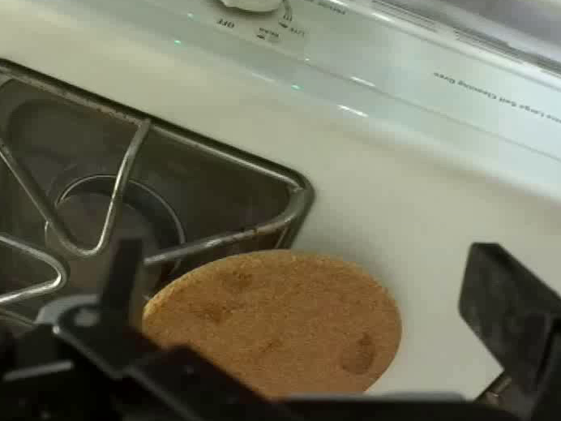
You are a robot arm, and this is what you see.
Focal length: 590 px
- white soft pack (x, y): not in the image
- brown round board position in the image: 284,320
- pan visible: 0
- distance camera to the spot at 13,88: 343 millimeters
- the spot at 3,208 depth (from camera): 399 millimeters
